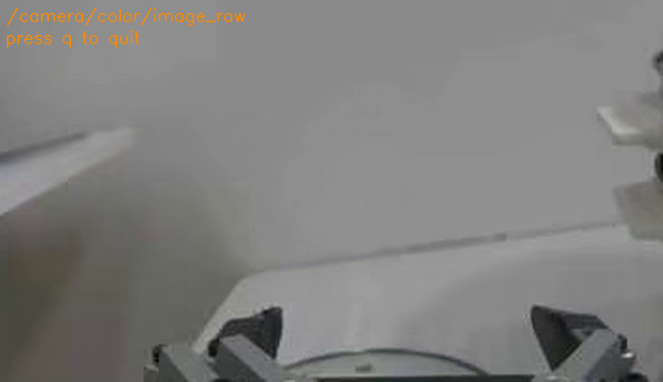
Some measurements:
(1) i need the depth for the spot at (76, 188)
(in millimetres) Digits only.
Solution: 807
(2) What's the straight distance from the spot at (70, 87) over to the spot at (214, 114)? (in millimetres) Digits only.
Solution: 182
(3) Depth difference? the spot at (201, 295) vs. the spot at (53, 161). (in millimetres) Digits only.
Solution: 263
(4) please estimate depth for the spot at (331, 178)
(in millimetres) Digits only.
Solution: 743
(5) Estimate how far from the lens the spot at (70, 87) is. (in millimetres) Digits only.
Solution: 770
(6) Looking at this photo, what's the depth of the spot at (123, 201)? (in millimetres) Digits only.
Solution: 801
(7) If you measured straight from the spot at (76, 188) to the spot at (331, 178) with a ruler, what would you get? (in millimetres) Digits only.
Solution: 328
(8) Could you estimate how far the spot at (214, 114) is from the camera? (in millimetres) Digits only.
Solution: 747
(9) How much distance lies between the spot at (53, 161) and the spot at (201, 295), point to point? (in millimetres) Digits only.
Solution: 317
